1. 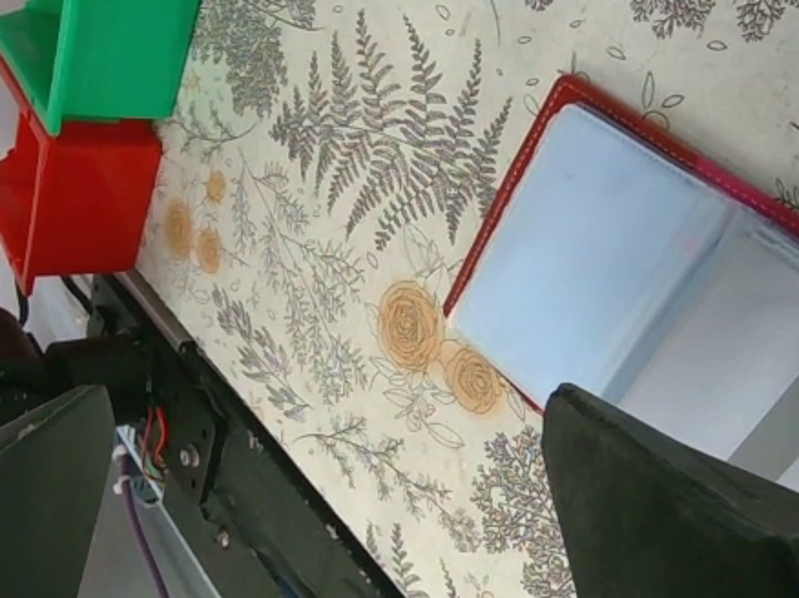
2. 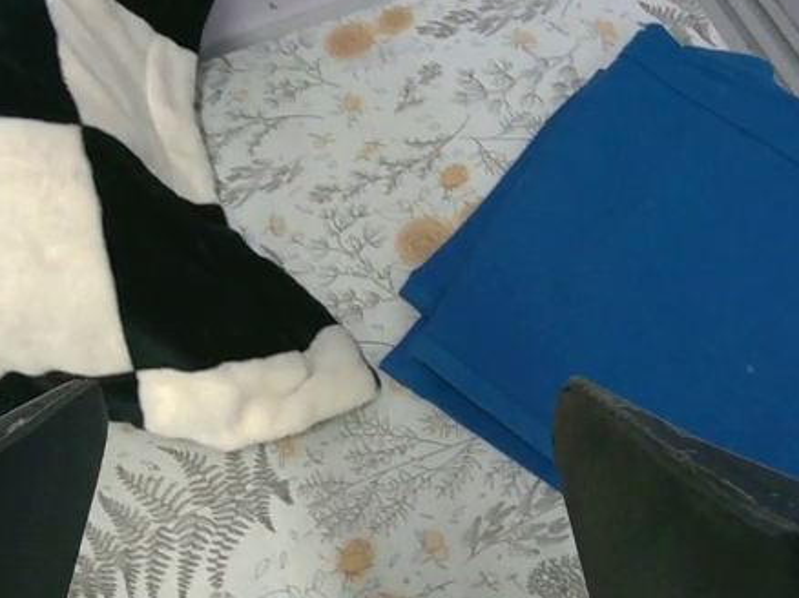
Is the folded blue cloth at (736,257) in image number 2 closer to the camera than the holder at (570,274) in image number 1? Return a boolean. false
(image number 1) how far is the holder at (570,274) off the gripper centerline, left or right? 0.081 m to the right
